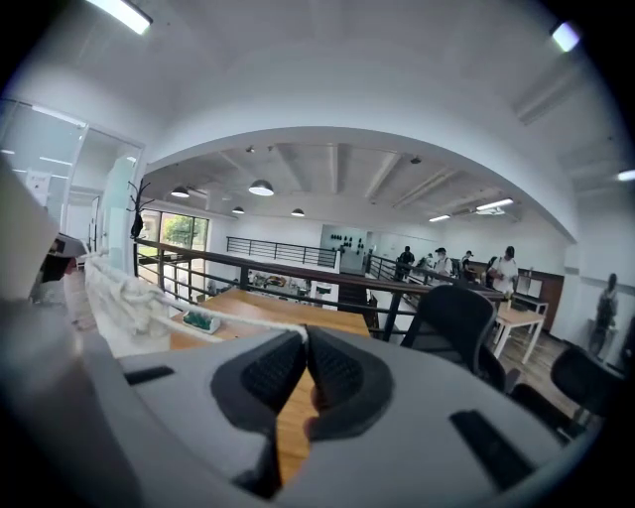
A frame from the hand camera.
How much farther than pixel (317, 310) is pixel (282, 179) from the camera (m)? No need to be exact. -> 4.30 metres.
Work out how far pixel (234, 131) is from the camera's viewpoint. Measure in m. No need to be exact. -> 1.10 metres.
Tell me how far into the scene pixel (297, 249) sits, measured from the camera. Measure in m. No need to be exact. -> 7.04 metres.
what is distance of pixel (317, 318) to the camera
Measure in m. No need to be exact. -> 0.87 metres.
